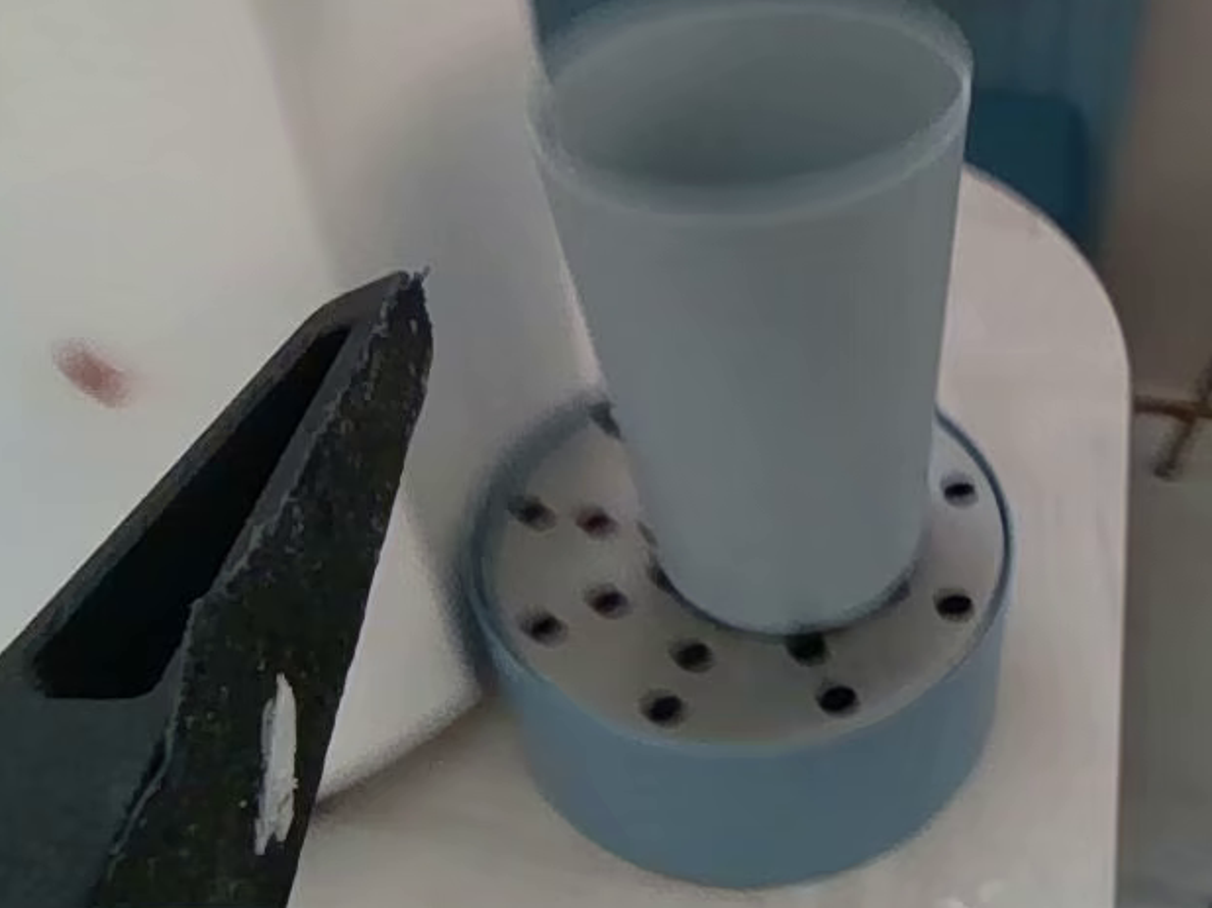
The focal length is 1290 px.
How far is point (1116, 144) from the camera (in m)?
1.299
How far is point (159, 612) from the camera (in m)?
0.096
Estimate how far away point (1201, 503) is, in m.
1.414
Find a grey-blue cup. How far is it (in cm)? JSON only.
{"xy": [752, 110], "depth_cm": 27.6}
